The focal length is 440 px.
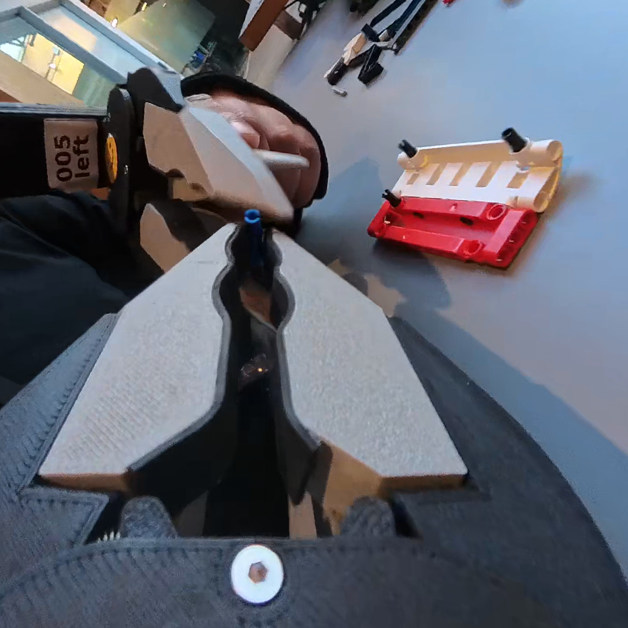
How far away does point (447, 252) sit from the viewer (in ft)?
0.611

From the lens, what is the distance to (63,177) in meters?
0.210

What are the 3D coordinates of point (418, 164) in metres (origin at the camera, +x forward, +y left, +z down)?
(0.226, -0.051, -0.078)

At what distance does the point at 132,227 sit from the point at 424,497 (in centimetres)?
19.5

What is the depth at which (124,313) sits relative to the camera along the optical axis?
0.091 metres

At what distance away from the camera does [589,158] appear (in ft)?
0.539

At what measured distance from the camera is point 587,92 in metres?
0.178

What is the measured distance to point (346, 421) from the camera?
0.076 metres

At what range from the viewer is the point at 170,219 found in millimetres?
176

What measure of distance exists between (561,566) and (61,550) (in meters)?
0.063

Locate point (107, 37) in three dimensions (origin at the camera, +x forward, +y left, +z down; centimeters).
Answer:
(431.3, 233.5, -311.4)

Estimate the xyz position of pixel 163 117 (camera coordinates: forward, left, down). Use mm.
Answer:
(161, 62, -80)

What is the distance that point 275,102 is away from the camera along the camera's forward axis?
0.813 ft

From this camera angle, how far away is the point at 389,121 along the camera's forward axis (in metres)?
0.296
